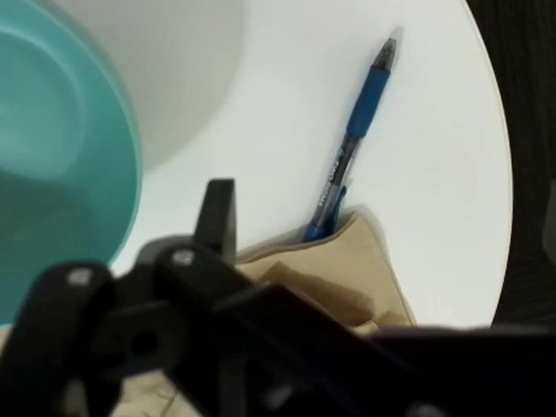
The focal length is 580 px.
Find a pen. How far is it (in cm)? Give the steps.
Location: (320, 229)
Opposite edges: (316, 239), (394, 38)
Span in the image = sqrt((394 - 316)^2 + (239 - 38)^2) = 216 px
Real span ≈ 11.9 cm
Distance = focal length * real span / span in the image = 580 * 11.9 / 216 = 32.0 cm
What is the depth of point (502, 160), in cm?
32.9
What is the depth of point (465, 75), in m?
0.306
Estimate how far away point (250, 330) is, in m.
0.087
